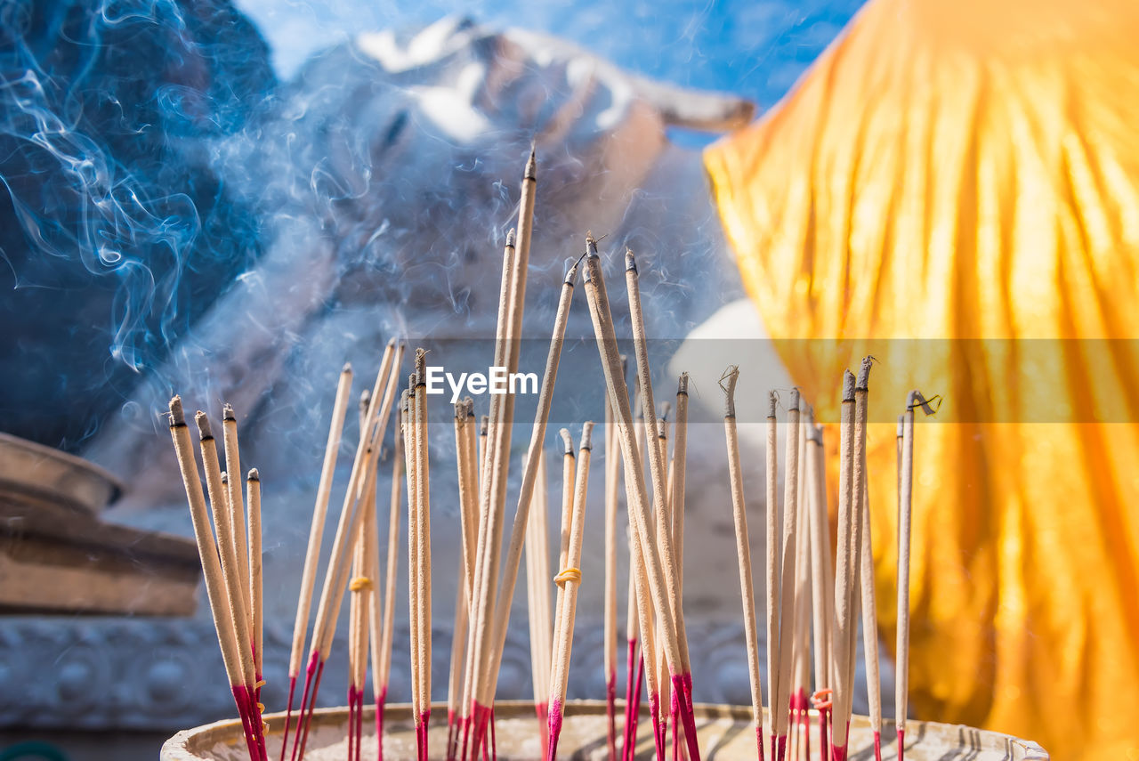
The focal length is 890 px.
(1) i need the depth for the incense stick located at (529, 474)
Solution: Somewhere near 36 cm.
